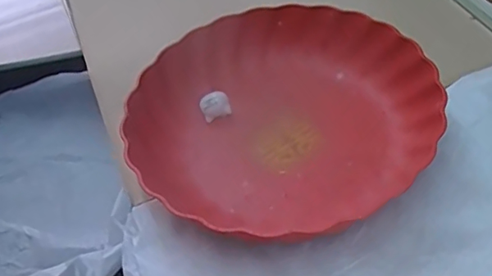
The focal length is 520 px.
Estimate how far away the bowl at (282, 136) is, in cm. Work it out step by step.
Edge pixels: (121, 122), (446, 122)
Real span ≈ 27.0 cm
Span in the image = 446 - 121 = 325 px
Distance = focal length · real span / span in the image = 520 · 27.0 / 325 = 43.2 cm
